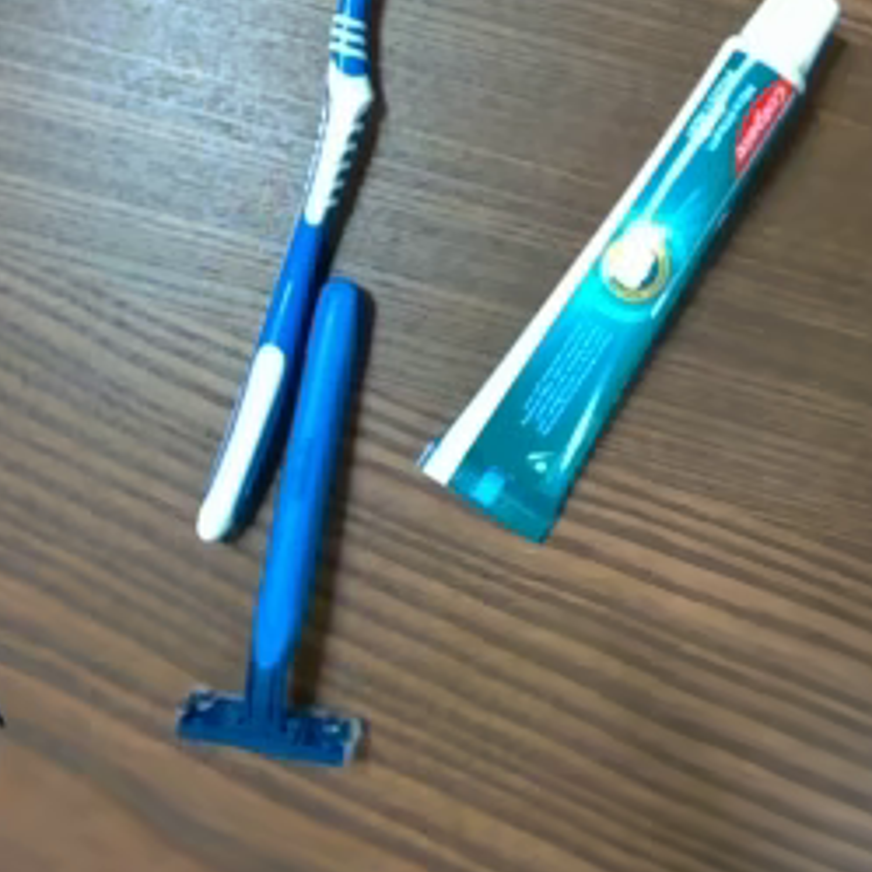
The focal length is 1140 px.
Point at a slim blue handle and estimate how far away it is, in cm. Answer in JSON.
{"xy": [341, 313], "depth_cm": 26.8}
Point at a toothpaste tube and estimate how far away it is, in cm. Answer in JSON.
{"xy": [520, 439], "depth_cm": 26.6}
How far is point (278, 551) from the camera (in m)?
0.26
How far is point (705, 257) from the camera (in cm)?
27.4
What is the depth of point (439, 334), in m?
0.28
